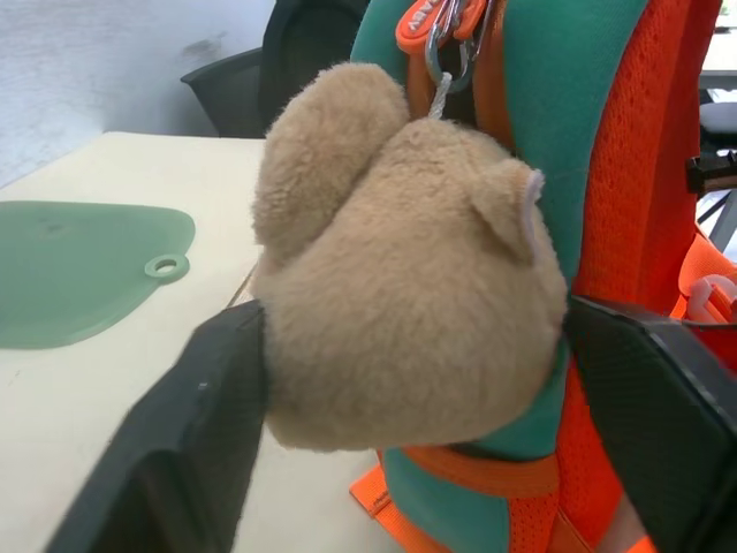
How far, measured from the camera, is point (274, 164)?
9.0 centimetres

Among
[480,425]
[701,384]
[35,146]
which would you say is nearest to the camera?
[701,384]

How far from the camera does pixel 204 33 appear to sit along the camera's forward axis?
882mm

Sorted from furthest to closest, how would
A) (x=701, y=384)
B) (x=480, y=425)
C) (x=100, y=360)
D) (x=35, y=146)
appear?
(x=35, y=146) > (x=100, y=360) > (x=480, y=425) > (x=701, y=384)

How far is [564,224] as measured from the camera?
0.093 metres

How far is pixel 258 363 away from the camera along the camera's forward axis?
81 millimetres

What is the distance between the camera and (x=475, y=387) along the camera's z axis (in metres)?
0.082

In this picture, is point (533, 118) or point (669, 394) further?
point (533, 118)

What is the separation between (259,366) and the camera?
0.082 metres

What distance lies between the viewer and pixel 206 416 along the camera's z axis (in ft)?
0.203

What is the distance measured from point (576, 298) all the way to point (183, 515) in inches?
3.04

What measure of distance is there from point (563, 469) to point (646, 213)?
0.068 meters

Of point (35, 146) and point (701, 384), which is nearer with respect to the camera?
point (701, 384)

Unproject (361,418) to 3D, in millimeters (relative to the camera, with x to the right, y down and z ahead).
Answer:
(-1, 26, 83)

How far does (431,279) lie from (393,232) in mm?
11

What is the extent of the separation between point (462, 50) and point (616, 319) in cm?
6.3

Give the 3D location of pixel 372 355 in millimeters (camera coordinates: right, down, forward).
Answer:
(1, 13, 80)

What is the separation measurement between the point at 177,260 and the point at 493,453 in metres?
0.388

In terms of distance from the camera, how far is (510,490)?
0.396 feet

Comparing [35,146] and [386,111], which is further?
[35,146]

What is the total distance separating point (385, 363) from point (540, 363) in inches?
1.23

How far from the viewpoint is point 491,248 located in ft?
0.263

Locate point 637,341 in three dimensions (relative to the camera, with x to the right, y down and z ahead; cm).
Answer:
(4.3, 1.0, 7.1)
